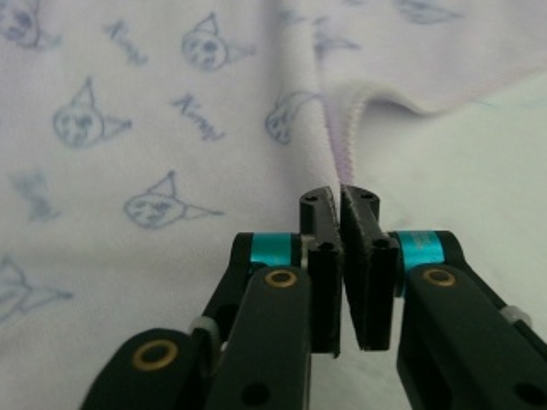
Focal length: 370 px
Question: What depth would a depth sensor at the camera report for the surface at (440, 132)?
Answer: Its depth is about 6.6 inches.

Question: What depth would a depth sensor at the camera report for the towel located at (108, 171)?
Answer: Its depth is about 6.4 inches.

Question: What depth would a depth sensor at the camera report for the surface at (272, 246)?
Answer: Its depth is about 3.5 inches.

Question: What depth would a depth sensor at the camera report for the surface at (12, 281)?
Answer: Its depth is about 5.4 inches.

